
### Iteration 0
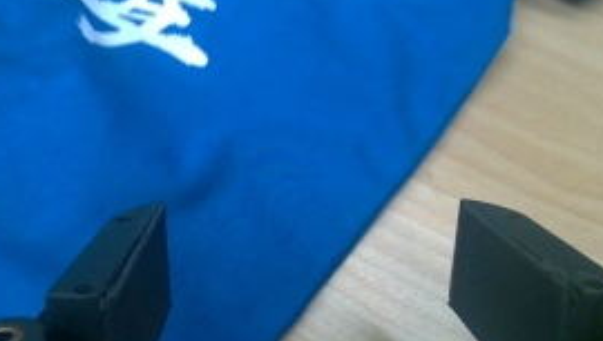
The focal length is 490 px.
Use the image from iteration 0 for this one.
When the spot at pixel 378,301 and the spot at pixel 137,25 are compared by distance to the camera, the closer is the spot at pixel 378,301.
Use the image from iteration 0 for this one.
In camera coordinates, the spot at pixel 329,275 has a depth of 4.9 inches.

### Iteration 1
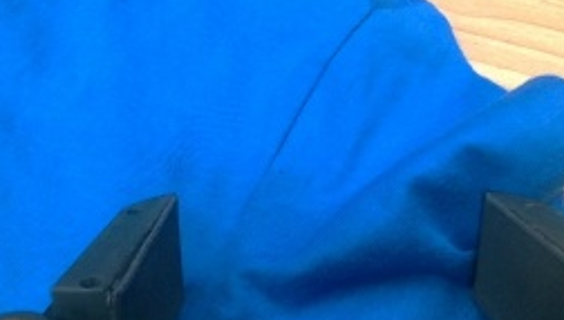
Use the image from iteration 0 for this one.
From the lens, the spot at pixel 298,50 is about 6.6 inches away.
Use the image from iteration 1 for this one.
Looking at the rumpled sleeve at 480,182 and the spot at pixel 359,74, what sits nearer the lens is the rumpled sleeve at 480,182.
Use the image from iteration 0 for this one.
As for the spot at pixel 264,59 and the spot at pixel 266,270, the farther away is the spot at pixel 264,59.
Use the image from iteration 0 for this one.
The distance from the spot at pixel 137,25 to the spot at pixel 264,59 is 1.8 inches.
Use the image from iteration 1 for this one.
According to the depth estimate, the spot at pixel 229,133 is 4.3 inches from the camera.
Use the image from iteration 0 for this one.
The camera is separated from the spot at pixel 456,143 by 6.4 inches.
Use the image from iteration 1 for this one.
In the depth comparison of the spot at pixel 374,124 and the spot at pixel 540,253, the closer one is the spot at pixel 540,253.
